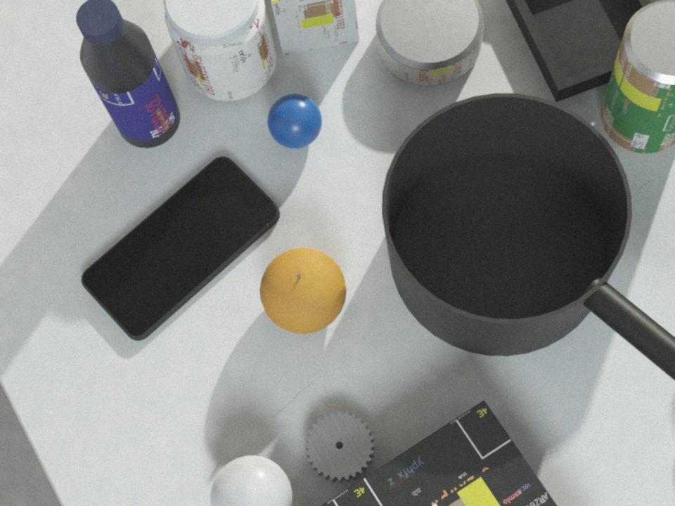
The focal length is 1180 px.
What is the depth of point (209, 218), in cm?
91.0
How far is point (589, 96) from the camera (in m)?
0.931
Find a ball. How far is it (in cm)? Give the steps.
Pixel: (294, 121)
Opposite edges: (275, 102), (314, 140)
Span in pixels = sqrt((314 - 275)**2 + (140 - 102)**2) = 54 px
Real span ~ 4.2 cm
Depth = focal length * real span / span in pixels = 1180 * 4.2 / 54 = 91.8 cm
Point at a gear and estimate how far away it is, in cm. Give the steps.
Pixel: (335, 437)
Opposite edges: (308, 459), (371, 435)
Span in pixels = sqrt((371 - 308)**2 + (459 - 435)**2) = 67 px
Real span ~ 4.7 cm
Depth = focal length * real span / span in pixels = 1180 * 4.7 / 67 = 82.8 cm
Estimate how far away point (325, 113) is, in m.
0.943
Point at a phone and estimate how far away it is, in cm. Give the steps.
Pixel: (180, 247)
Opposite edges: (106, 312), (253, 182)
Span in pixels = sqrt((253 - 106)**2 + (312 - 182)**2) = 196 px
Real span ~ 15.1 cm
Depth = focal length * real span / span in pixels = 1180 * 15.1 / 196 = 90.9 cm
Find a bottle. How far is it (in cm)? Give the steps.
Pixel: (126, 75)
Opposite edges: (94, 87), (156, 56)
Span in pixels = sqrt((156 - 94)**2 + (87 - 56)**2) = 69 px
Real span ~ 5.0 cm
Depth = focal length * real span / span in pixels = 1180 * 5.0 / 69 = 85.5 cm
